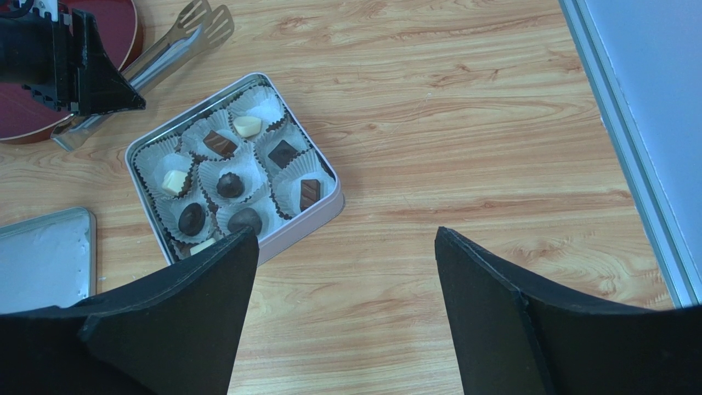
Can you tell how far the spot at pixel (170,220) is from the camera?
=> Around 386 mm.
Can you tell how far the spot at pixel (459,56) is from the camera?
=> Around 451 mm.
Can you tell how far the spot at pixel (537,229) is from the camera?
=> Around 364 mm.
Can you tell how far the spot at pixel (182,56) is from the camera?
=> Around 473 mm.
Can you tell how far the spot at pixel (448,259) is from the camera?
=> Around 129 mm.
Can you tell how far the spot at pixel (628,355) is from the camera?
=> Around 50 mm.
